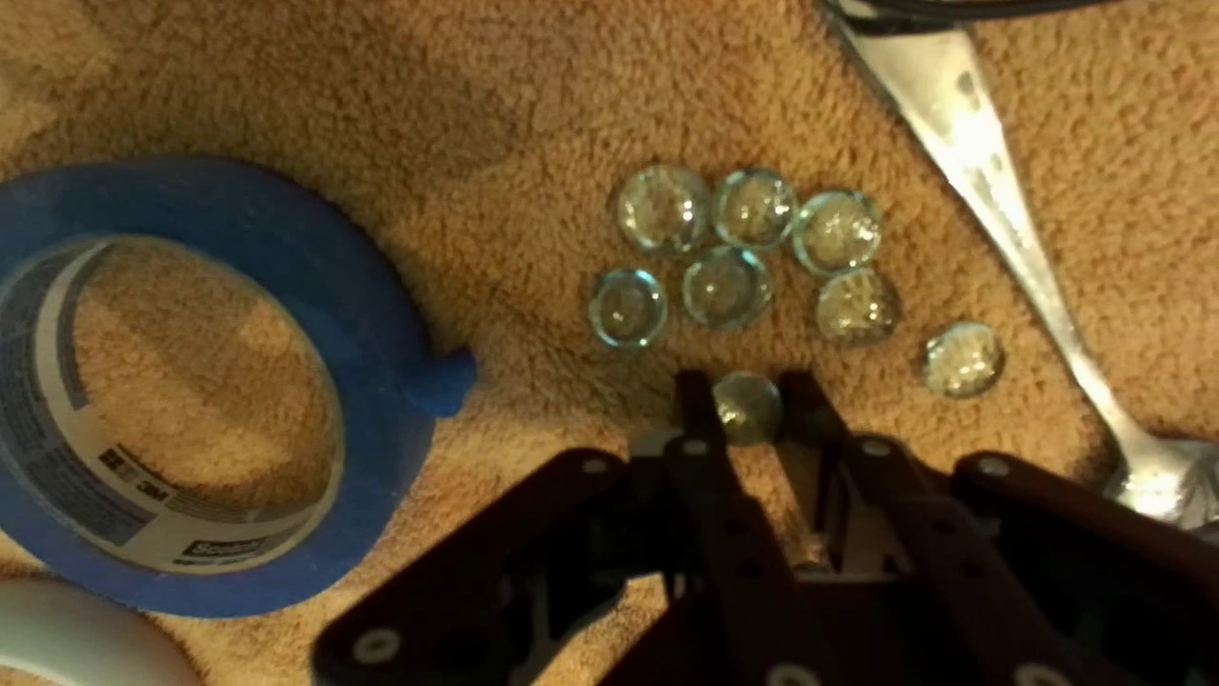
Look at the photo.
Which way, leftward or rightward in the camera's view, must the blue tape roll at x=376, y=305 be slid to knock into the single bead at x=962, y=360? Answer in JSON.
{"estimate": "rightward"}
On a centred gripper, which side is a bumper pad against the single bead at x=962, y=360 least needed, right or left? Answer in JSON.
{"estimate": "left"}
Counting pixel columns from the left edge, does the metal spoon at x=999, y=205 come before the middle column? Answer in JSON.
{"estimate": "no"}
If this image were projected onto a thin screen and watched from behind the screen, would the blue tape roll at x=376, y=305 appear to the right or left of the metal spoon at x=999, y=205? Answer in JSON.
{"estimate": "right"}
